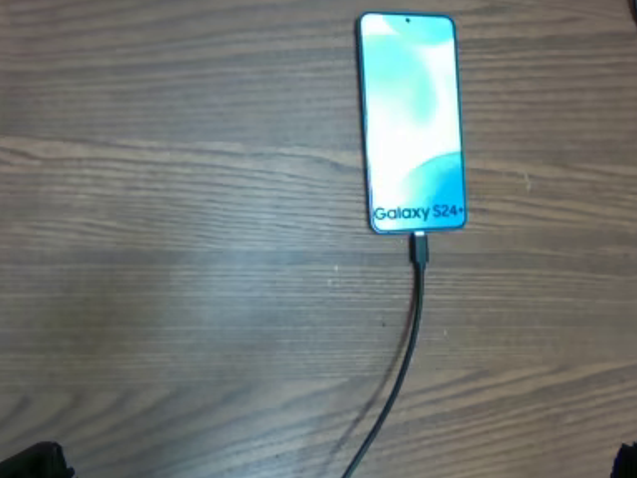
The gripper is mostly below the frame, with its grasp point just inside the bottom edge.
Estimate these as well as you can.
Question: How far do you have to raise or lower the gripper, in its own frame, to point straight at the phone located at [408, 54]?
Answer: Up: 49 mm

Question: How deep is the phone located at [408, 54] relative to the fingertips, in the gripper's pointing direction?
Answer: 353 mm

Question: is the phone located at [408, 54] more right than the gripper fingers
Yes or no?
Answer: Yes

